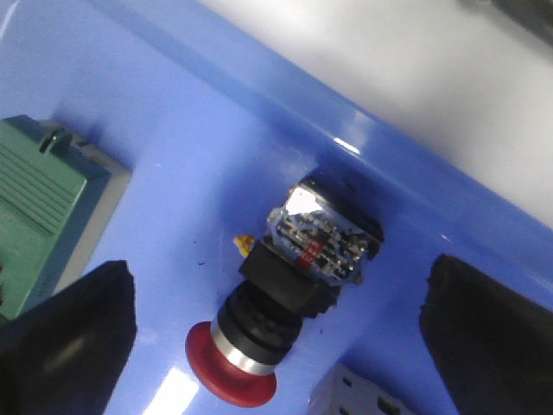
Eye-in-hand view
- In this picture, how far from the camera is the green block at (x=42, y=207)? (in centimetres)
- About 16.8 centimetres.
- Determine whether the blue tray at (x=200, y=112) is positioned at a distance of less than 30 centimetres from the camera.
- Yes.
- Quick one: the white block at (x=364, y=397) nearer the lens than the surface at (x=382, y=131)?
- No.
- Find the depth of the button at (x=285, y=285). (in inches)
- About 5.6 inches.
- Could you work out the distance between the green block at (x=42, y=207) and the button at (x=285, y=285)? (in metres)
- About 0.102 metres.
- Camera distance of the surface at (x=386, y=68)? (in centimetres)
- About 16.2 centimetres.
